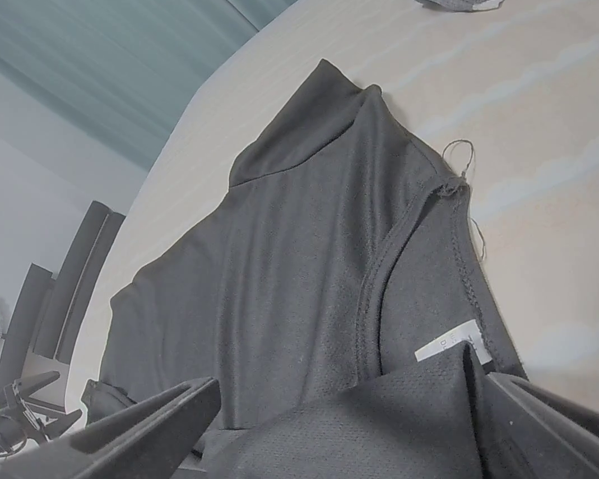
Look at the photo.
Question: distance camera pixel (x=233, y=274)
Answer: ~0.255m

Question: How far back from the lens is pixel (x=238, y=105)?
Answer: ~0.550m

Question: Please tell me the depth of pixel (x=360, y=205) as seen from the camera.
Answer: ~0.177m

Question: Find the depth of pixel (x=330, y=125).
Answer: ~0.246m

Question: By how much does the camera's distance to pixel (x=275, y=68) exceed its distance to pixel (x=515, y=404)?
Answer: ~0.459m

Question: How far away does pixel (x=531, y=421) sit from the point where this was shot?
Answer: ~0.052m

